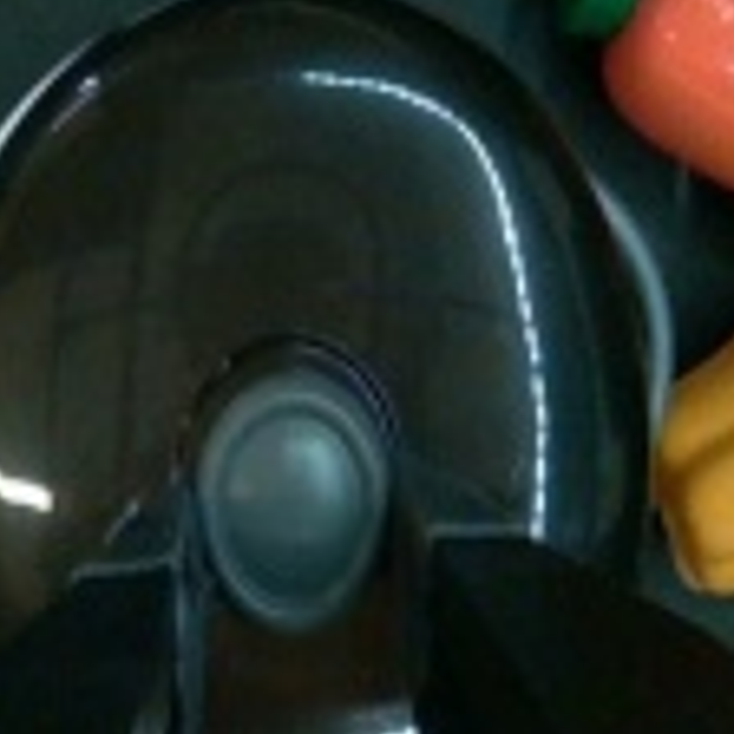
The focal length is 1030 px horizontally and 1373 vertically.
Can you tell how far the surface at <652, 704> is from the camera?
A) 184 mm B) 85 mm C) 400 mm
B

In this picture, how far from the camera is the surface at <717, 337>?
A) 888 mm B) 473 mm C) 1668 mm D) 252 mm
D

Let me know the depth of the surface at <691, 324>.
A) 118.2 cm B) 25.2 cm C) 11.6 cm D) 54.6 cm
B

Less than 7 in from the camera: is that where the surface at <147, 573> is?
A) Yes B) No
A

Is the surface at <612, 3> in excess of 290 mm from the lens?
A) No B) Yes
A

